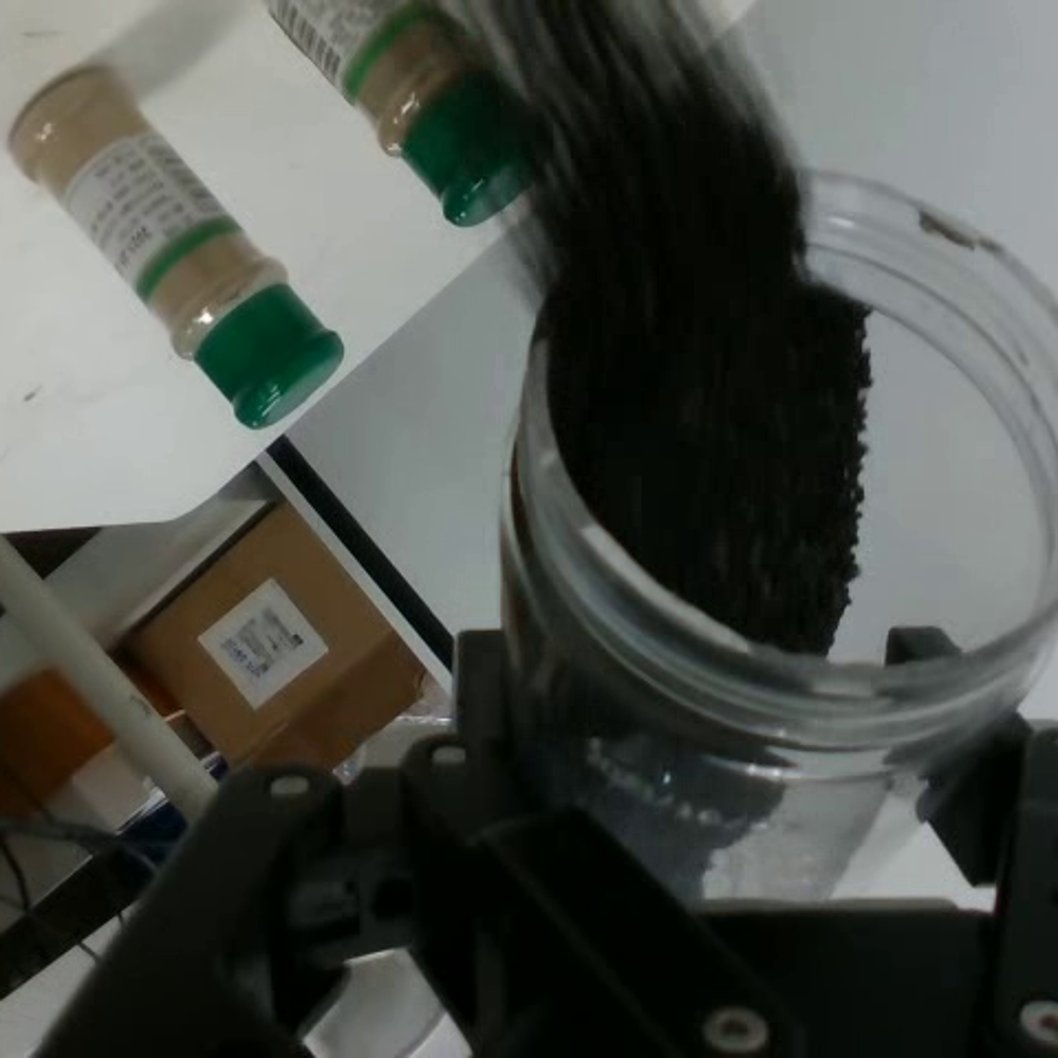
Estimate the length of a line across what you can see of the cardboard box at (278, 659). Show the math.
Actual span ≈ 22.5 cm
Edge pixels: (205, 573), (353, 748)
Span in pixels = √((353 − 205)² + (748 − 573)²) = 229 px
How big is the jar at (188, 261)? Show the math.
Actual span ≈ 10.4 cm
Edge pixels: (42, 93), (305, 396)
Span in pixels = √((305 − 42)² + (396 − 93)²) = 401 px
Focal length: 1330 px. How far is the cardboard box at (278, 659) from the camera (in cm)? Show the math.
Depth = focal length × actual span / span in pixels = 1330 × 22.5 / 229 = 130.7 cm
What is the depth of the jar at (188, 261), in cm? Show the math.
Depth = focal length × actual span / span in pixels = 1330 × 10.4 / 401 = 34.5 cm
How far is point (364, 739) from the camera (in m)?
1.309
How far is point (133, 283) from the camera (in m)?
0.361
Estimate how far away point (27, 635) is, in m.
1.194
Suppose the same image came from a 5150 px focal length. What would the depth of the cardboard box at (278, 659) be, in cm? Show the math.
Depth = focal length × actual span / span in pixels = 5150 × 22.5 / 229 = 506.0 cm
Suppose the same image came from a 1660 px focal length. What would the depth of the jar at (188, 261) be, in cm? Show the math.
Depth = focal length × actual span / span in pixels = 1660 × 10.4 / 401 = 43.1 cm
